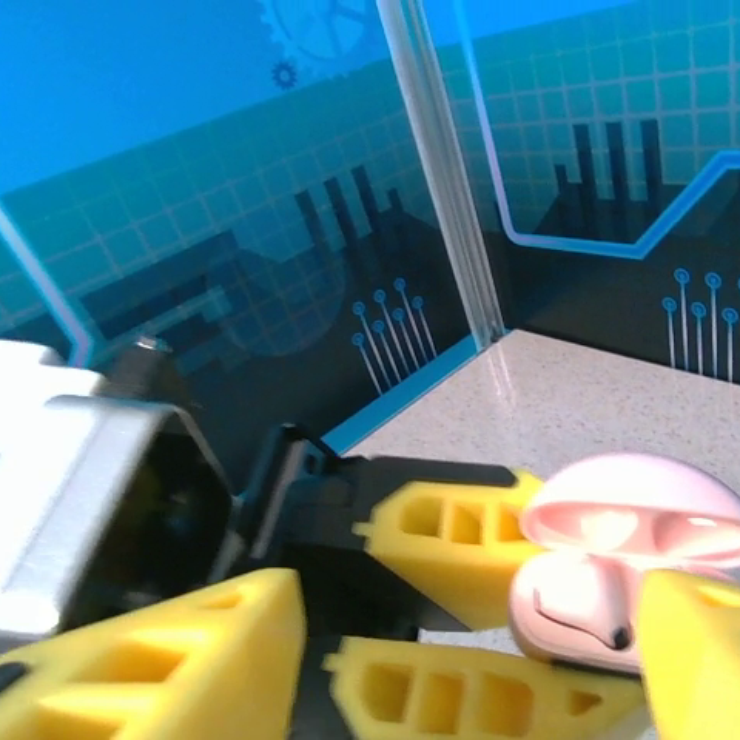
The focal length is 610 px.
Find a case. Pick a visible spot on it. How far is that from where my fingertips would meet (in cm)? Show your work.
Where the fingertips would meet: pixel (469, 600), depth ≈ 9.3 cm
Case: pixel (617, 517), depth ≈ 12.0 cm
Forward = object depth − fingertip depth = 12.0 − 9.3 = 2.7 cm
Right of the fingertips ≈ 3.0 cm
Down from the fingertips ≈ -0.7 cm
Total distance = √(forward² + right² + down²) = √(2.7² + 3.0² + (-0.7)²) = 4.1 cm
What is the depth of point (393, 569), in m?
0.14
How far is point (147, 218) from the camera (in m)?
0.63
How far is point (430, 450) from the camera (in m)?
0.73
